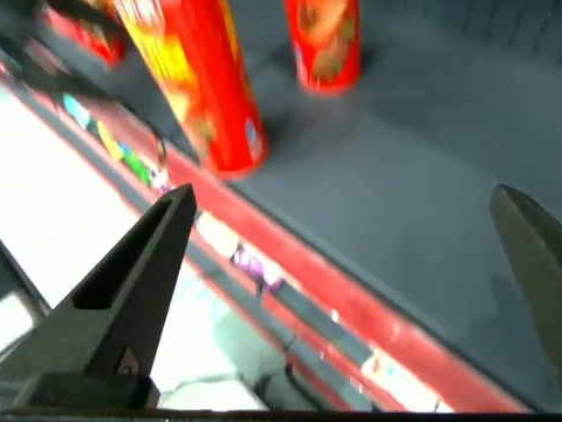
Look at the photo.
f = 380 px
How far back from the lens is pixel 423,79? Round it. ~38 centimeters.
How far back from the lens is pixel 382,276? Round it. ~27 centimeters.
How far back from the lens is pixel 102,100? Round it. ~45 centimeters.
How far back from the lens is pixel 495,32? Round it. ~38 centimeters.
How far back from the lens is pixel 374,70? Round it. ~39 centimeters.
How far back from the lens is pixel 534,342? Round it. ~23 centimeters.
